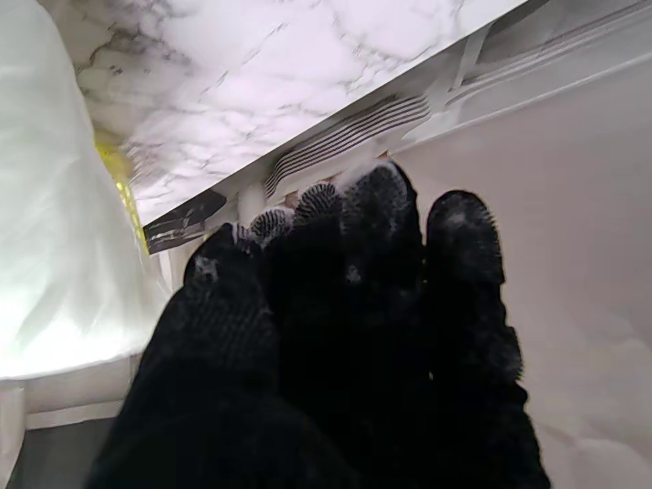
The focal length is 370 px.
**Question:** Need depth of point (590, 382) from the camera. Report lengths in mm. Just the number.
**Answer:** 329

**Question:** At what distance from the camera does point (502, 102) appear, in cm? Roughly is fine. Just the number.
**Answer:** 40

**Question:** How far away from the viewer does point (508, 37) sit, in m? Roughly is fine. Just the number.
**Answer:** 0.39

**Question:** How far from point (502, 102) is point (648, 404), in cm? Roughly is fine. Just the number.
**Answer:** 31

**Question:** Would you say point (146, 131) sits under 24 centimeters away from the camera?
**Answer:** No.

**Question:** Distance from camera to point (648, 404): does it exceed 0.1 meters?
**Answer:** Yes.

